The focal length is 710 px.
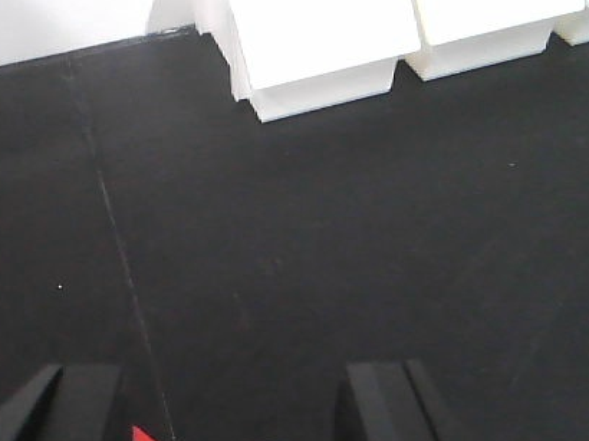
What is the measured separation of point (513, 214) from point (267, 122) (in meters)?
0.229

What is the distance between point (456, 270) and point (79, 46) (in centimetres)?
48.0

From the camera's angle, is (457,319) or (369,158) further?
(369,158)

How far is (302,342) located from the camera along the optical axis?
46.9cm

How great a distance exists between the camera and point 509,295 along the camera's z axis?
497mm

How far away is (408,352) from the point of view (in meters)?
0.463

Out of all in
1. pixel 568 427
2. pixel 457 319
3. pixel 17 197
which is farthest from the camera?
pixel 17 197

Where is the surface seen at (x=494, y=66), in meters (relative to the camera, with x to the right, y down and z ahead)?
(0.191, -0.148, 0.703)

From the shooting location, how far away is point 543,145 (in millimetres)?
613

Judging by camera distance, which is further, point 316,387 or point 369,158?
point 369,158

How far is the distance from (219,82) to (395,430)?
0.629m

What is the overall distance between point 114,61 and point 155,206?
23.8cm

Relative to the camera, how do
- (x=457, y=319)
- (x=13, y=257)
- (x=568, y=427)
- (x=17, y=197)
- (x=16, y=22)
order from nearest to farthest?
(x=568, y=427), (x=457, y=319), (x=13, y=257), (x=17, y=197), (x=16, y=22)

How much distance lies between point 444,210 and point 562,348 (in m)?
0.140

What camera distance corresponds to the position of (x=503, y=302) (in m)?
0.492

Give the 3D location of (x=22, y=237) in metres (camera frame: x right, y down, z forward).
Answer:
(-0.216, 0.014, 0.547)

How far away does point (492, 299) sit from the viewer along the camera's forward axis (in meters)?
0.494

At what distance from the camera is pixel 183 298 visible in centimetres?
49.9

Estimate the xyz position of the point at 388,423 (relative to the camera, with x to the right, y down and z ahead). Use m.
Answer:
(0.013, 0.028, 0.098)

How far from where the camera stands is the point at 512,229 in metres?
0.543

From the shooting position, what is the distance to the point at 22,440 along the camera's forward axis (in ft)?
0.298

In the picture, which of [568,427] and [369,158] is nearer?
[568,427]

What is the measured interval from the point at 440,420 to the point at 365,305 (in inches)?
15.51
